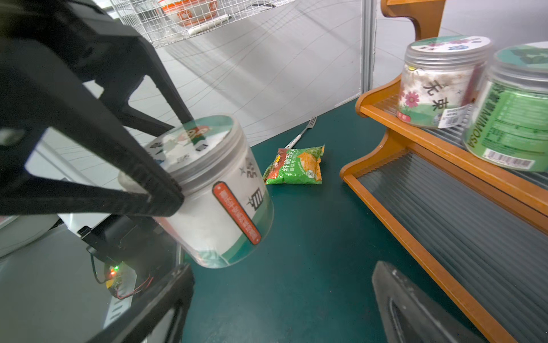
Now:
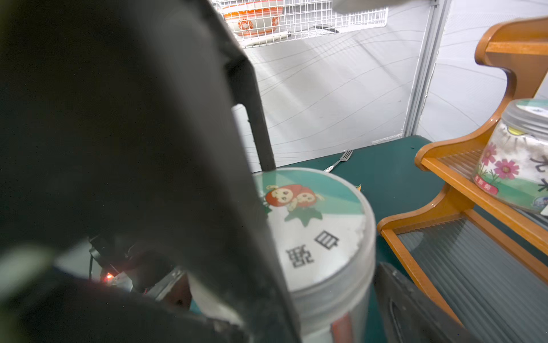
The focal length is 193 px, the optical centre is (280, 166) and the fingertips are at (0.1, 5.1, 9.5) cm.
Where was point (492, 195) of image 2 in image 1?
[408, 123]
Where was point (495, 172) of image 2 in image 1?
[406, 103]
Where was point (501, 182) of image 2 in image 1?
[411, 111]
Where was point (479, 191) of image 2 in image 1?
[400, 123]
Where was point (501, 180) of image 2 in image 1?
[411, 109]
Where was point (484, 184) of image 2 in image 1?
[401, 116]
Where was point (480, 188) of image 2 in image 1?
[401, 120]
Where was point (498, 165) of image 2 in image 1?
[407, 98]
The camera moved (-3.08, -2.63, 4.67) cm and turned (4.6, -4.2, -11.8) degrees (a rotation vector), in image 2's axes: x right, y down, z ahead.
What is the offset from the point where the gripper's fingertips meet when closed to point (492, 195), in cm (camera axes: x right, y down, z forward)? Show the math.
Same point in image 1: (408, 123)
Lens distortion: small
With the camera's turn undone = (408, 123) rotated by (-4.6, 4.2, 11.8) degrees = (433, 167)
Shift in x = 433 - 492 = -59 px
Pixels from centre = 433 - 280 = 153 px
Depth = (focal length * move right - pixels from centre * move ahead) / shift = (193 * (-3.08) - 153 * 4.67) / (-59) = (-594.44 - 714.51) / (-59) = -1308.95 / (-59) = 22.2 cm
Right of the camera ≈ 24.5 cm
Down from the camera ≈ 3.1 cm
From the fingertips = (right, down, depth) - fingertips = (24.5, 3.1, 22.2) - (0.1, 5.1, 9.5) = (24.4, -2.0, 12.7) cm
Between the fingers? no
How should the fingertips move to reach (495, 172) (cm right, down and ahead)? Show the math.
Same point in image 1: (406, 103)
Lens distortion: small
With the camera's turn undone = (406, 103) rotated by (-4.6, 4.2, 11.8) degrees = (434, 146)
Shift in x = 434 - 495 = -61 px
Pixels from centre = 434 - 280 = 154 px
Depth = (focal length * move right - pixels from centre * move ahead) / shift = (193 * (-3.08) - 154 * 4.67) / (-61) = (-594.44 - 719.18) / (-61) = -1313.62 / (-61) = 21.5 cm
Right of the camera ≈ 24.1 cm
Down from the camera ≈ 0.6 cm
From the fingertips = (right, down, depth) - fingertips = (24.1, 0.6, 21.5) - (0.1, 5.1, 9.5) = (24.0, -4.5, 12.0) cm
Between the fingers? no
